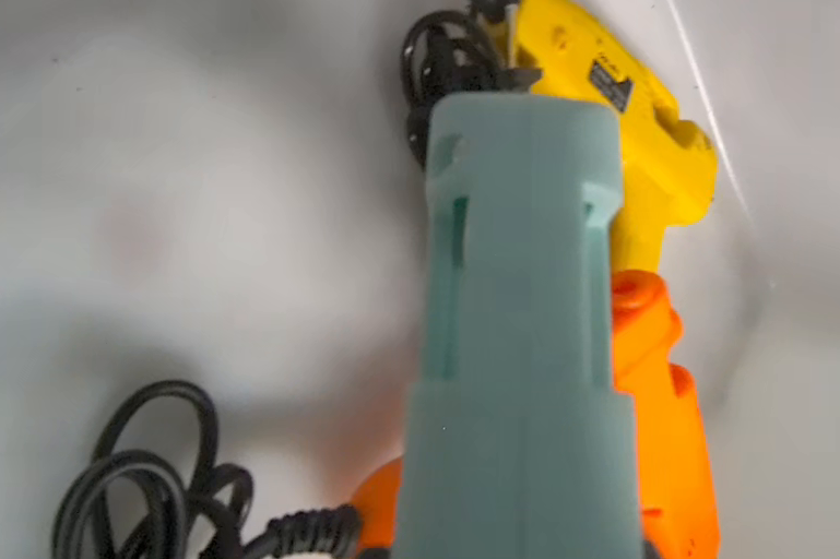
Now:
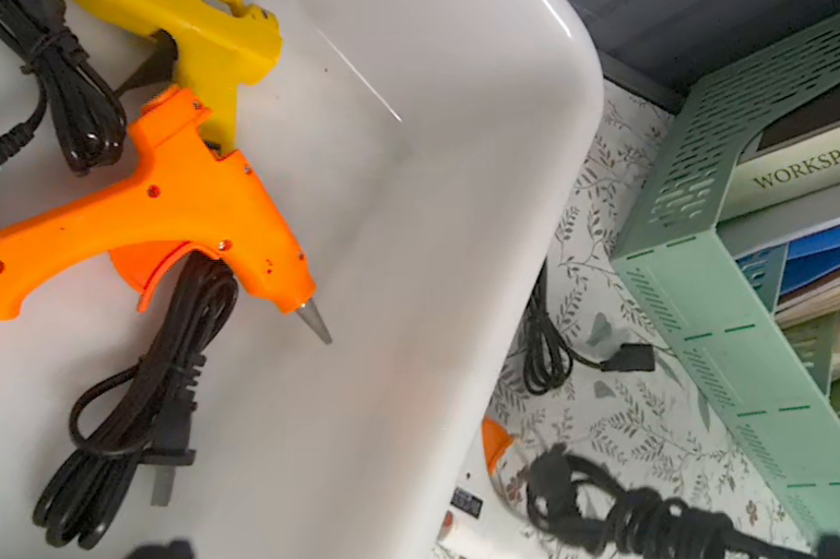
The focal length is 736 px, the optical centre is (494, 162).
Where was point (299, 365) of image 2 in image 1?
out of view
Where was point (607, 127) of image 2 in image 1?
out of view
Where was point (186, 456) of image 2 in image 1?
out of view
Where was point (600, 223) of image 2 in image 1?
out of view
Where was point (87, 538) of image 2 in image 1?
out of view
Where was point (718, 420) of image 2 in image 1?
out of view
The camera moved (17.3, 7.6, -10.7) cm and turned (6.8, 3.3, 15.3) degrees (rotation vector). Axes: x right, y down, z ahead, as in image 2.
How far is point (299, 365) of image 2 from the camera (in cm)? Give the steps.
Match in image 1: out of view, so can't triangulate
Depth by eye ≈ 34.1 cm
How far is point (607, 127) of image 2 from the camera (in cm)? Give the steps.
Match in image 1: out of view, so can't triangulate
Depth by eye ≈ 60.4 cm
